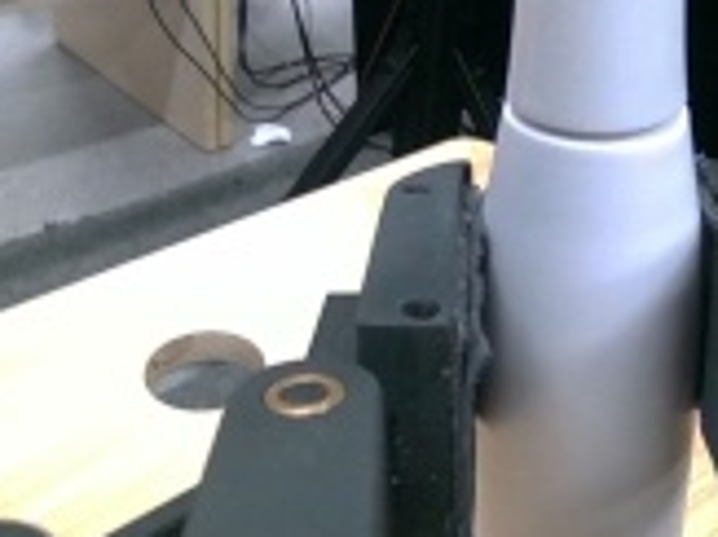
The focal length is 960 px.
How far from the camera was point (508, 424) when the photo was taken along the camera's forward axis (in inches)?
4.03

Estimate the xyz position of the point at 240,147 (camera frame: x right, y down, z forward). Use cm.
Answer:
(-20.9, -22.1, 176.0)

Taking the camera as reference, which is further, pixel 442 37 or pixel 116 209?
pixel 116 209

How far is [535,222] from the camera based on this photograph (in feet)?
0.296

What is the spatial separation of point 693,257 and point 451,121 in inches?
52.11

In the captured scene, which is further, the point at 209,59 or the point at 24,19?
the point at 24,19

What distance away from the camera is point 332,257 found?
47.9 centimetres

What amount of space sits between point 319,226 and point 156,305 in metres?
0.097

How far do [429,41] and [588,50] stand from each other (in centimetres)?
128.8

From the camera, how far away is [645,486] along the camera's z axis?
0.105 m

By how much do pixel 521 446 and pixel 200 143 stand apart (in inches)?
66.55

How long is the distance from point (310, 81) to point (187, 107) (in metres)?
0.231

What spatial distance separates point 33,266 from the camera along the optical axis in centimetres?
147.4

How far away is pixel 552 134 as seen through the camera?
87 millimetres

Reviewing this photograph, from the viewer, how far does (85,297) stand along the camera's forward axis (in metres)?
0.447

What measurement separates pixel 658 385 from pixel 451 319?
0.031m

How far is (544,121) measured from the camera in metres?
0.088

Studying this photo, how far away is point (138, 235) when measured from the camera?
5.058 feet

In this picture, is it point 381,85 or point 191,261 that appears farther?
point 381,85

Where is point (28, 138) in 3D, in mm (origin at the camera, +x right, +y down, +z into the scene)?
(-573, -232, 1752)

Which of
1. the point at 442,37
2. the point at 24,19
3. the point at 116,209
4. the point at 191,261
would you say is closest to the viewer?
the point at 191,261

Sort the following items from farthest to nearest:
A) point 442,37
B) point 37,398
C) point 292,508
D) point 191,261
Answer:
point 442,37, point 191,261, point 37,398, point 292,508

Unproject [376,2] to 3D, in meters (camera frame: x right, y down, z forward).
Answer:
(0.031, -0.440, 1.557)
